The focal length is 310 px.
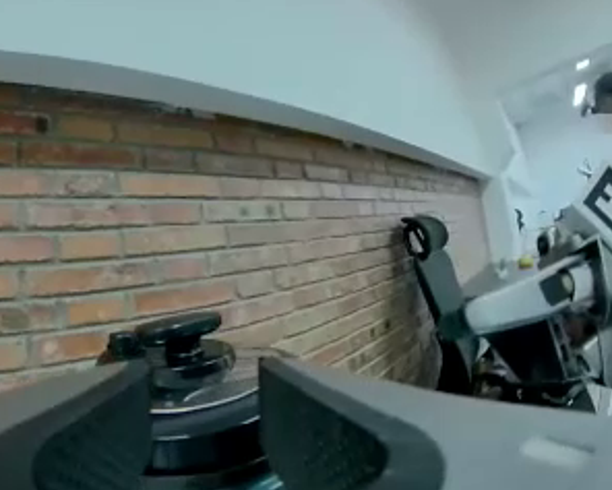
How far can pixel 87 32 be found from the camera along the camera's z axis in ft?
1.123

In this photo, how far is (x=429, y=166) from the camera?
5.746 feet

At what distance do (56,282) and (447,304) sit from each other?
1.168 metres

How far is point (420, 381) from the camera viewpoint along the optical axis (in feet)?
4.417

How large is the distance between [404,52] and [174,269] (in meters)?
1.548

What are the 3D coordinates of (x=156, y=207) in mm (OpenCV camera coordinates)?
(-291, -71, 560)

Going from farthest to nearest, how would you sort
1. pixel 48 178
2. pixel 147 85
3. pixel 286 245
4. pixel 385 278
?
pixel 385 278 > pixel 286 245 > pixel 147 85 > pixel 48 178

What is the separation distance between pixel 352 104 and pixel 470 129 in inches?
68.54

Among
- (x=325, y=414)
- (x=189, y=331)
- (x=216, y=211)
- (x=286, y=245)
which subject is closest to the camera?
(x=325, y=414)

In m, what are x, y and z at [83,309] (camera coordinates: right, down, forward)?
(-0.366, 0.121, 0.436)

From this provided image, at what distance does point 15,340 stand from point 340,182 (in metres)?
0.972

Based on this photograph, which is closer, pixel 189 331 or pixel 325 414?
pixel 325 414

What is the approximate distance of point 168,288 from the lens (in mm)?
563

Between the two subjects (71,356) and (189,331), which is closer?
(189,331)

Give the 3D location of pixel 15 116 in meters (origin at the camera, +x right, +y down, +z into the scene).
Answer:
(-0.491, -0.224, 0.356)

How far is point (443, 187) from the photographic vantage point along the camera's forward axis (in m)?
1.901

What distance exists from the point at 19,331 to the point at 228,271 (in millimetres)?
432

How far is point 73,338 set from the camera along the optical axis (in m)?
0.418

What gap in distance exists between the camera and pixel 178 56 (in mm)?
475

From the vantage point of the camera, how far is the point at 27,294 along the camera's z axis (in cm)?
36.7

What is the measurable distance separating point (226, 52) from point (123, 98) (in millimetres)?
242

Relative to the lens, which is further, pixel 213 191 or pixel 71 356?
pixel 213 191

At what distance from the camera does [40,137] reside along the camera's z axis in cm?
39.2
